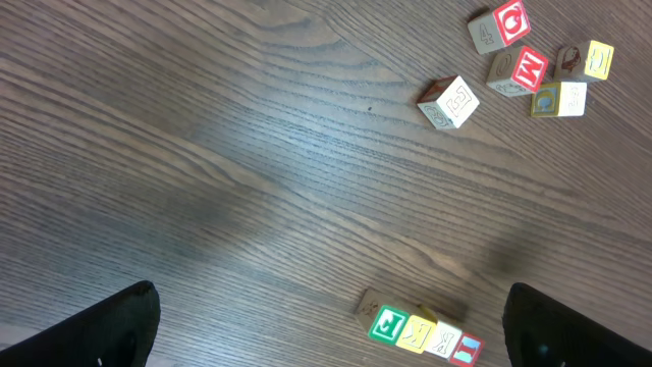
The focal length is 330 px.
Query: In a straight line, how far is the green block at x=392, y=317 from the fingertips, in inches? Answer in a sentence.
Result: The green block at x=392, y=317 sits 7.8 inches from the gripper's fingertips.
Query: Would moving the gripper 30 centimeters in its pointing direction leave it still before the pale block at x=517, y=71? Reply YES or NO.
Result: NO
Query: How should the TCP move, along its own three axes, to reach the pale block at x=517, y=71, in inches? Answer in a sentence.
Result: It's 6.2 inches right, 1.4 inches up and 8.5 inches forward in the gripper's frame.
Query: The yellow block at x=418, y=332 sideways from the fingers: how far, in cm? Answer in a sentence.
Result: To line the gripper up with the yellow block at x=418, y=332, it needs to move 7.8 centimeters right.
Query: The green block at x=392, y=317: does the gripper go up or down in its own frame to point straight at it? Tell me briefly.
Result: Move the gripper down.
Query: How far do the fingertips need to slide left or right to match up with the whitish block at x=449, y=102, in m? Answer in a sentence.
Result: The lateral offset of the whitish block at x=449, y=102 from the gripper fingertips is 0.096 meters right.
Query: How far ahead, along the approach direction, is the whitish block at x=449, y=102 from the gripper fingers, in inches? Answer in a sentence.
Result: Projected onto the approach axis, the distance from the fingertips to the whitish block at x=449, y=102 comes to 7.5 inches.
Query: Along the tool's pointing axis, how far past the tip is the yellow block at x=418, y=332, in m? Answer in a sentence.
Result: Along the gripper's pointing direction, the yellow block at x=418, y=332 lies ahead of the fingertips by 0.126 meters.
